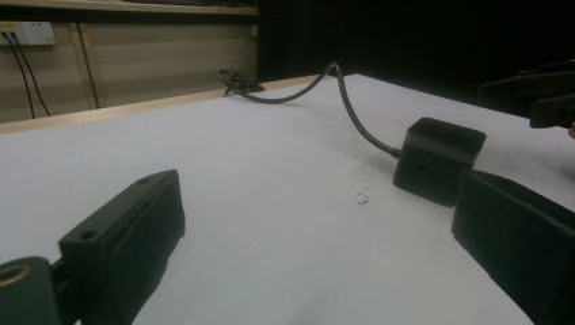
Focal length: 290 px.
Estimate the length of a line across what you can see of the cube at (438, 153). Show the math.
Actual size ≈ 7.4 cm
Endpoints: (422, 196), (450, 124)
Size in pixels = √((450 - 422)² + (196 - 124)²) = 77 px
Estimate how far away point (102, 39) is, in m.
1.21
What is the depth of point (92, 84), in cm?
125.2
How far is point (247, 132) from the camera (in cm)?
36.4
